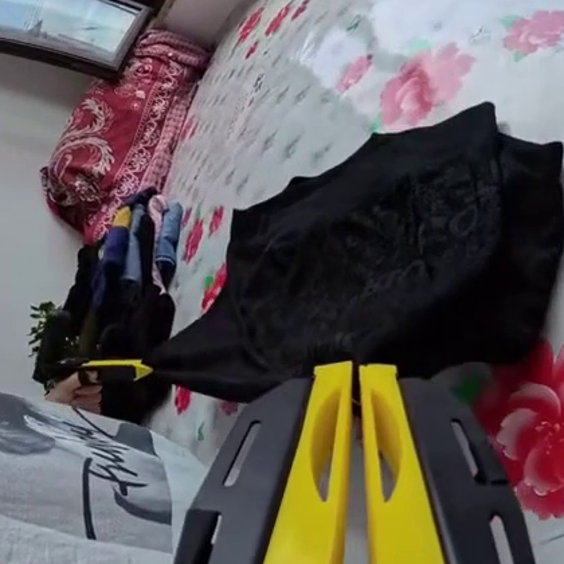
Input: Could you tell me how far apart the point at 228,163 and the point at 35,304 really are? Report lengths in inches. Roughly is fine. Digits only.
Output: 54
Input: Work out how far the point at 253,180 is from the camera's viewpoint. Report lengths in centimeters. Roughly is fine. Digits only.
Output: 72
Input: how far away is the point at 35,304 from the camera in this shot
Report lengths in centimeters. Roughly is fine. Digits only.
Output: 168
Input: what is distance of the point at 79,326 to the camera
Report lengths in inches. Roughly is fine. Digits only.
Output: 46
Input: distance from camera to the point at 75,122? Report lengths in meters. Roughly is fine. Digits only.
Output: 1.55
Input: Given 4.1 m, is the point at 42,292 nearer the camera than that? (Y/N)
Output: Y
